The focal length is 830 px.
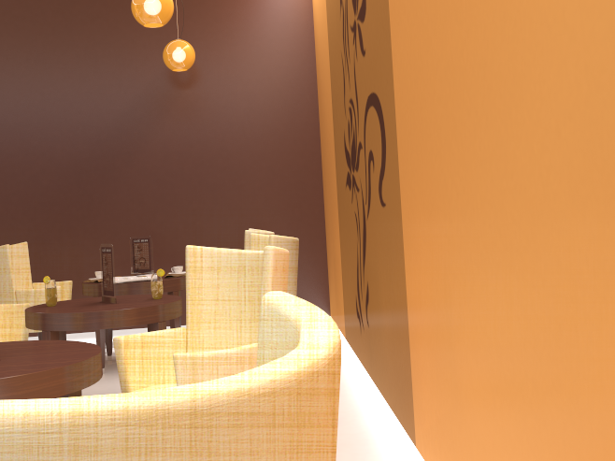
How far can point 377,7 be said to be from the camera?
12.9ft

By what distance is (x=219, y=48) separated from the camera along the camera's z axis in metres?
8.11

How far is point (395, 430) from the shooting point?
4286mm

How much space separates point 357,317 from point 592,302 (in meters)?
4.18

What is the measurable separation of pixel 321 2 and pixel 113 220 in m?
2.90

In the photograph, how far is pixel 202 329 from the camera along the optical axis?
3481 mm

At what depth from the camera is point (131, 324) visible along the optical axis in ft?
14.3

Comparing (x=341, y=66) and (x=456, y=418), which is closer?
(x=456, y=418)

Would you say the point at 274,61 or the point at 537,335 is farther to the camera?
the point at 274,61

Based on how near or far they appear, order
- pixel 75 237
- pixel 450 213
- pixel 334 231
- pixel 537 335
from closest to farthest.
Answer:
pixel 537 335, pixel 450 213, pixel 334 231, pixel 75 237

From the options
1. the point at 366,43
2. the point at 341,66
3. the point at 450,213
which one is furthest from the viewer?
the point at 341,66

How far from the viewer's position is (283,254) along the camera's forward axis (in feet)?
9.91

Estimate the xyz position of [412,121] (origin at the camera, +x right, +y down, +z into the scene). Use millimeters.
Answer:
(407, -423, 3197)

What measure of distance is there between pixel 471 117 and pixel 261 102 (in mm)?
5988

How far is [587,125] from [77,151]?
702 centimetres

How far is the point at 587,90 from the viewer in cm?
149

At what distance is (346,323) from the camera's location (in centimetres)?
657

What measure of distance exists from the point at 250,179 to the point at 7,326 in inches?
140

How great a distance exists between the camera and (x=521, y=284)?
1965mm

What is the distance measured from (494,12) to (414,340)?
177cm

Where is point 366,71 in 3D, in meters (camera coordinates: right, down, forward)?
(0.32, -0.86, 4.43)

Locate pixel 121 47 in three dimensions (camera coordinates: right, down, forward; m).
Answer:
(-1.83, -1.79, 7.99)

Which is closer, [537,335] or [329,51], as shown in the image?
[537,335]
